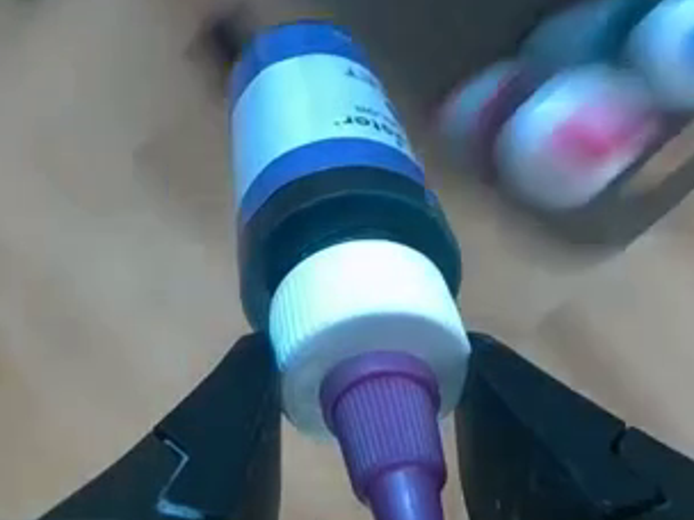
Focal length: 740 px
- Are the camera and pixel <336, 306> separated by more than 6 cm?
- yes
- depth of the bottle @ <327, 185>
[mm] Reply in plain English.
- The range from the camera to the bottle @ <327, 185> is 110 mm.
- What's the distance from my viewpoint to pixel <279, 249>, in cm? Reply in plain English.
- From where the picture was taken, pixel <279, 249> is about 10.7 cm away.
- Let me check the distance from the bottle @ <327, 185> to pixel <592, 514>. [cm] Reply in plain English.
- The distance from the bottle @ <327, 185> to pixel <592, 514> is 6.2 cm.
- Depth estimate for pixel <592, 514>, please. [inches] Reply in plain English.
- The range from the camera to pixel <592, 514> is 2.5 in.
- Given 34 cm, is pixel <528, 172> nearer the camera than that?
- yes
